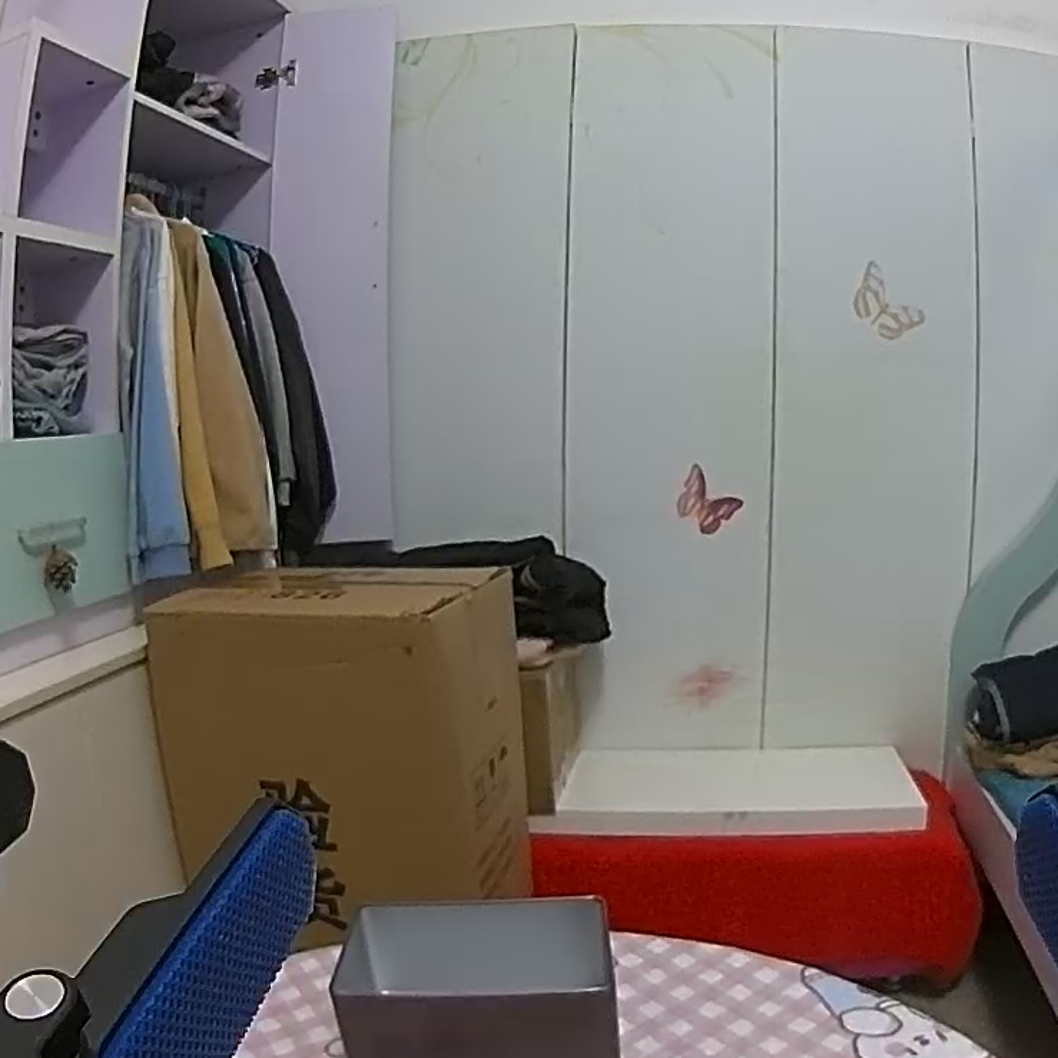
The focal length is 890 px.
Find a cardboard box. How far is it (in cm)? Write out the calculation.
Pixel: (546, 686)
Opposite edges: (543, 816), (552, 654)
Size in the image = sqrt((552 - 543)^2 + (816 - 654)^2) = 162 px
Physical size: about 28.2 cm
Depth = focal length * physical size / size in the image = 890 * 28.2 / 162 = 154.9 cm
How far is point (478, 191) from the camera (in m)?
1.641
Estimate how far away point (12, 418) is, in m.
0.922
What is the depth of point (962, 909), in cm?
140.8
